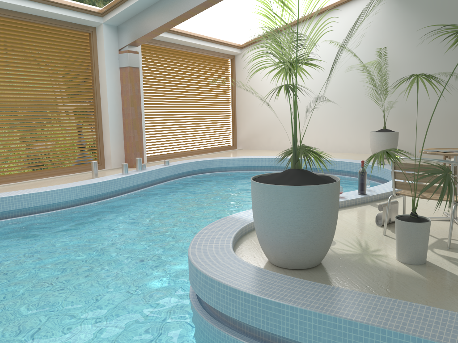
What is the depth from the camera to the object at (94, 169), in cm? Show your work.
Edges: (94, 161), (94, 178)
Actual size across the line of sight ≈ 31.8 cm
Size in the image = 178 - 161 = 17 px
Focal length ≈ 400 px
Depth = focal length * actual size / size in the image = 400 * 31.8 / 17 = 748.2 cm
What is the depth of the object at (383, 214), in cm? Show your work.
Edges: (383, 202), (383, 225)
Actual size across the line of sight ≈ 23.2 cm
Size in the image = 225 - 202 = 23 px
Depth = focal length * actual size / size in the image = 400 * 23.2 / 23 = 403.5 cm
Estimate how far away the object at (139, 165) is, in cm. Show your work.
Edges: (138, 157), (139, 171)
Actual size across the line of sight ≈ 27.0 cm
Size in the image = sqrt((139 - 138)^2 + (171 - 157)^2) = 14 px
Depth = focal length * actual size / size in the image = 400 * 27.0 / 14 = 771.4 cm
